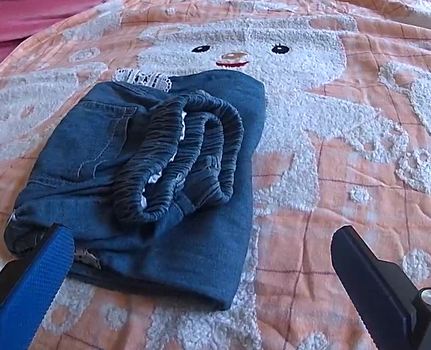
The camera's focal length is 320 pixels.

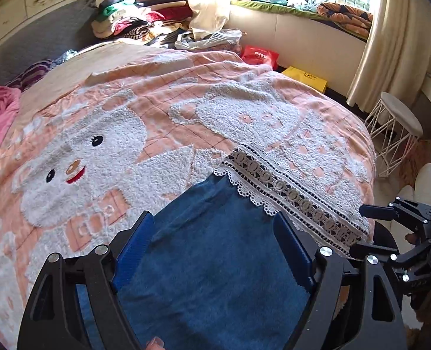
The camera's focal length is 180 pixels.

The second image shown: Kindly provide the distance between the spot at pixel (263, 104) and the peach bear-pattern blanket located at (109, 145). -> Approximately 0.293 m.
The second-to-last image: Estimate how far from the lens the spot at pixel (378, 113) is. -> Roughly 0.293 m.
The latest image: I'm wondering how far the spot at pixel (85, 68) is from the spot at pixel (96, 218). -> Looks like 0.828 m.
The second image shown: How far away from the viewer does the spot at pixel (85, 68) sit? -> Around 0.591 m.
